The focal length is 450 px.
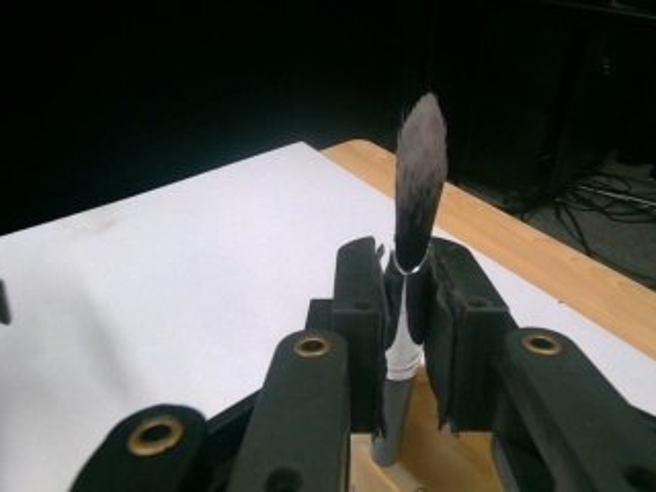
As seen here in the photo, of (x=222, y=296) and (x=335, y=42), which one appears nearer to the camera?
(x=222, y=296)

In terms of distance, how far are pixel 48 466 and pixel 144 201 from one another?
301 millimetres

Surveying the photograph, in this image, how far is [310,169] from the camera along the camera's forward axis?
559mm

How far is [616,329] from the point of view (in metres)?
0.355

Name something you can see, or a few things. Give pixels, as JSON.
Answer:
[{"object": "brush", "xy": [417, 220]}]

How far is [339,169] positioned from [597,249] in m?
1.256

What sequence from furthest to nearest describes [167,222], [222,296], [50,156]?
[50,156] → [167,222] → [222,296]

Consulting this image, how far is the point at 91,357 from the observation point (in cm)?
34.1

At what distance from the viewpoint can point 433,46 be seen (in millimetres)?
1360

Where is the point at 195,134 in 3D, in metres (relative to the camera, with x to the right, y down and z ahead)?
(-0.251, -0.214, 0.872)

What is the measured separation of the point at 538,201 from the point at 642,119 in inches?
21.65

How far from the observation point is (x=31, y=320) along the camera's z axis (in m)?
0.374

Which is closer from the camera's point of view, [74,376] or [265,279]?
[74,376]

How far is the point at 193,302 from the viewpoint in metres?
0.382

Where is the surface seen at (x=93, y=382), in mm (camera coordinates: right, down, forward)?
(-164, 96, 323)

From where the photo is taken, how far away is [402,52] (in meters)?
1.273

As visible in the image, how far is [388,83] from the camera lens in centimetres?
126.6

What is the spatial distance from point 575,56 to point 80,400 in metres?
1.447
